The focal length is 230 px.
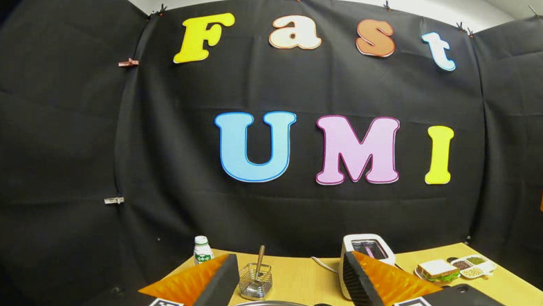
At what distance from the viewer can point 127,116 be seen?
0.906 metres

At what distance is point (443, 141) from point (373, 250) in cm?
67.2

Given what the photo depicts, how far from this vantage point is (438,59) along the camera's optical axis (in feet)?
2.574

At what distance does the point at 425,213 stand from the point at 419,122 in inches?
18.94

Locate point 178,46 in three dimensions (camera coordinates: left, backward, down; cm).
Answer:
(46.9, -91.1, -58.6)

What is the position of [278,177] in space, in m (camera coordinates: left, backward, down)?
(-0.027, -0.902, 0.112)

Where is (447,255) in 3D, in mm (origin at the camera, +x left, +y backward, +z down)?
(-657, -562, 453)

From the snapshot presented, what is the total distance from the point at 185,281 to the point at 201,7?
1.285 meters

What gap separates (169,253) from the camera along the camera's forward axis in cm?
88.4

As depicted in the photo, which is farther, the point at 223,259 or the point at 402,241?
the point at 402,241

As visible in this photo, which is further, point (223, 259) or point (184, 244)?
point (184, 244)

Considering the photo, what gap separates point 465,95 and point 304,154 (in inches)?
35.94

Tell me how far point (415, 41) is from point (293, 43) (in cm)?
62.1

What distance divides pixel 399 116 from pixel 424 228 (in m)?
0.617

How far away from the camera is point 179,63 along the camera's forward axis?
91.3 cm

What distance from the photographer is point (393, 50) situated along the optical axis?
83.9cm

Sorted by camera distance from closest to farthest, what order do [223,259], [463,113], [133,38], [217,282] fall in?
[217,282], [223,259], [463,113], [133,38]

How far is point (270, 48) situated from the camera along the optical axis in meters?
0.882

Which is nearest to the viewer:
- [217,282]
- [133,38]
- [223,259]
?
[217,282]

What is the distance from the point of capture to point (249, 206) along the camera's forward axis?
911 mm

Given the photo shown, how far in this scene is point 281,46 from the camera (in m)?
0.880

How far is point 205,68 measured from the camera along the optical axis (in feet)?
2.964
